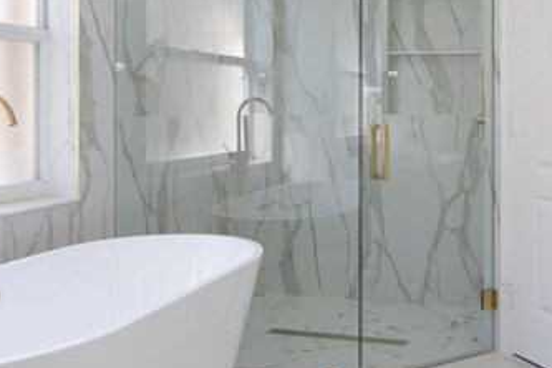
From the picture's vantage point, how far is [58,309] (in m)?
2.41

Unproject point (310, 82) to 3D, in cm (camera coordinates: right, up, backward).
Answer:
(17, 48, -321)

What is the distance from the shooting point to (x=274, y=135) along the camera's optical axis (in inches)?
129

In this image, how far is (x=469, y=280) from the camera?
320 centimetres

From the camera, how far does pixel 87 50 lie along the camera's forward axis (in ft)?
9.67

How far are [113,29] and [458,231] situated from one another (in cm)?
183

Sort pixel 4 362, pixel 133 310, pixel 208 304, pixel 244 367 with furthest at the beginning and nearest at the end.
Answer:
pixel 244 367, pixel 133 310, pixel 208 304, pixel 4 362

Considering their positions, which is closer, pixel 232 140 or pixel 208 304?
pixel 208 304

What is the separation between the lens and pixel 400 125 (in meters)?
3.13

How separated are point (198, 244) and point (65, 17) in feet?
3.63

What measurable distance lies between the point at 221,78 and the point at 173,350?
1.61m

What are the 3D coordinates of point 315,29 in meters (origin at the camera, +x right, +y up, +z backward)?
(0.19, 0.74, -3.21)

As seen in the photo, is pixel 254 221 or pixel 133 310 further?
pixel 254 221

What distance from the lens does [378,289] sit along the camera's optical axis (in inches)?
126

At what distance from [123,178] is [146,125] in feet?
0.87

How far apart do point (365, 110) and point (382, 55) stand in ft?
0.90

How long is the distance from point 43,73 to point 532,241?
86.1 inches

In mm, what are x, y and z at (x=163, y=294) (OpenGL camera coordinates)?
(-416, -410, -2623)

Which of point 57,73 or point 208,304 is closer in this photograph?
point 208,304

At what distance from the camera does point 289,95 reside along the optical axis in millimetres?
3247

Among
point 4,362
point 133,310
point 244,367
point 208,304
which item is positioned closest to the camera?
point 4,362

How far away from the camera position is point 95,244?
8.58 feet

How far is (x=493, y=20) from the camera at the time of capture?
9.94 feet
